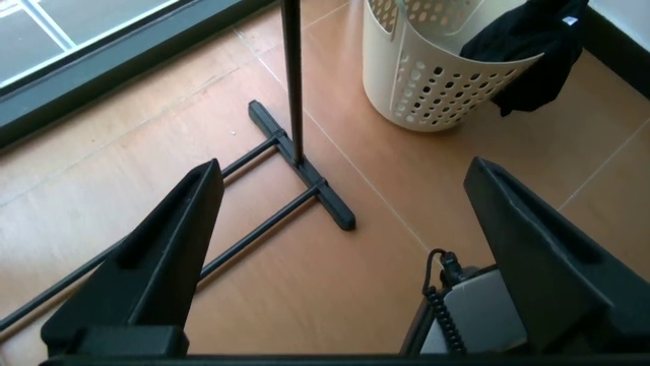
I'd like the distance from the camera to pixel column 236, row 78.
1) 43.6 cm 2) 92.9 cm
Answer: 2
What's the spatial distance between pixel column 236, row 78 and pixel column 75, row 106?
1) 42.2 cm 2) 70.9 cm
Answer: 1
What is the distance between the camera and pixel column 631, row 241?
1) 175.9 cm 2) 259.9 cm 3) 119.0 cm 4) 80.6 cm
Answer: 4
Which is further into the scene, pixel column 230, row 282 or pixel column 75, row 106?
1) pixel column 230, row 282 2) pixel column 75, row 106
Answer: 2
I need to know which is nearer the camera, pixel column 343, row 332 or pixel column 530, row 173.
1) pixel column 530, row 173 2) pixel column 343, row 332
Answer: 2
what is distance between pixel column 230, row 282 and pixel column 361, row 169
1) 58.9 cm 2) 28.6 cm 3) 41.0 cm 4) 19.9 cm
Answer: 3
